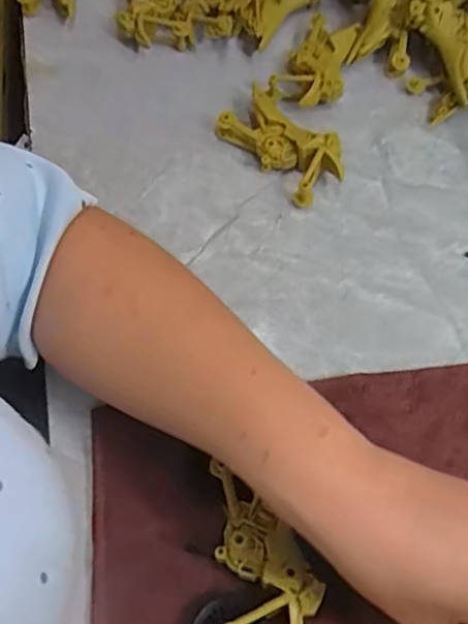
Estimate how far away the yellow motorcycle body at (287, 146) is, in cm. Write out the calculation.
Edges: (250, 99), (341, 180)
Physical size ~ 8.9 cm
Size in the image = sqrt((341 - 250)**2 + (180 - 99)**2) = 122 px
Focal length ~ 650 px
Distance from the camera = focal length * physical size / size in the image = 650 * 8.9 / 122 = 47.4 cm
